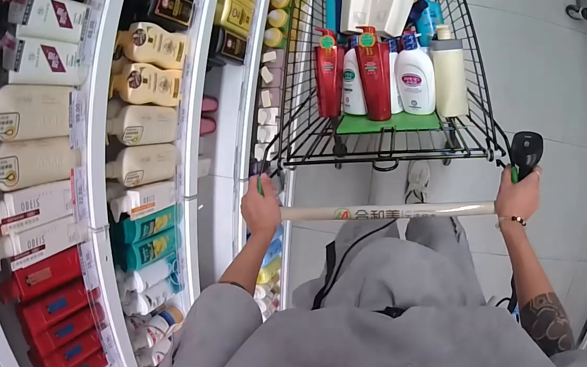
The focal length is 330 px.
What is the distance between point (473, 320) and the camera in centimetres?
31.2

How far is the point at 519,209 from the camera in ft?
1.490

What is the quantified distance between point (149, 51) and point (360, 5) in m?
0.572

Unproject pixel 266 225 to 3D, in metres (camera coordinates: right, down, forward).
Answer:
(-0.051, 0.078, 0.605)

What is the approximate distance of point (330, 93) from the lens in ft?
2.879

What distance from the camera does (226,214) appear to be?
1.139 m

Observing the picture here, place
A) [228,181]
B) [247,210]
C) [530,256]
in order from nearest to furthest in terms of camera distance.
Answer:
[530,256] → [247,210] → [228,181]

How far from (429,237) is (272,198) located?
333 mm

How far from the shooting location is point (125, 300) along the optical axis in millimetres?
687

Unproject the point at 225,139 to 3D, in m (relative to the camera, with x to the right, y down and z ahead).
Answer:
(-0.240, -0.151, 1.116)

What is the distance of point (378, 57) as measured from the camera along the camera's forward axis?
73.1 cm

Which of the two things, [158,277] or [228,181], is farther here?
[228,181]

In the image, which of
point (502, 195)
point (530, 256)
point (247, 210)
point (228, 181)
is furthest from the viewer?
point (228, 181)

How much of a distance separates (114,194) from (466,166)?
1.381 meters

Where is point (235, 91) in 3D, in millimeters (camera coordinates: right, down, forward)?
(-206, -312, 1073)

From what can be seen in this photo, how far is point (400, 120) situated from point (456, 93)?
0.165 metres

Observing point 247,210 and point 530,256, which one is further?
point 247,210

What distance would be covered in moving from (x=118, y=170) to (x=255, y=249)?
13.81 inches

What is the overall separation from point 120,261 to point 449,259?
713 mm

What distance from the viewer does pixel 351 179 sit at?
1.539 meters

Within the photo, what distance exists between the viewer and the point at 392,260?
497 millimetres

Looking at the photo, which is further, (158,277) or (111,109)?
(158,277)

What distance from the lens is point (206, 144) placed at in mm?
1170
